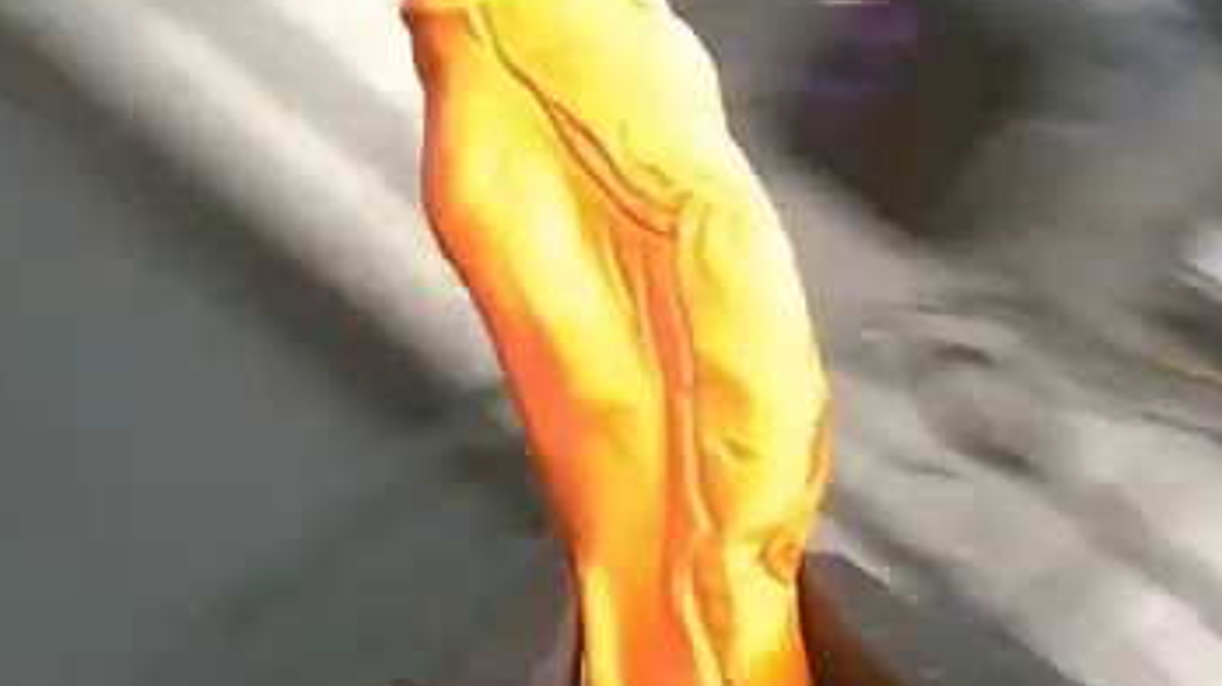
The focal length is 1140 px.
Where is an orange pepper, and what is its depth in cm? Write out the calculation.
Pixel: (646, 386)
Edges: (542, 479), (828, 426)
Apparent size = sqrt((828 - 542)**2 + (479 - 426)**2) = 291 px
True size ~ 2.6 cm
Depth = focal length * true size / apparent size = 1140 * 2.6 / 291 = 10.2 cm
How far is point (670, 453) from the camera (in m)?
0.098
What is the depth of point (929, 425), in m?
2.038
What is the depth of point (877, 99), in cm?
232.2
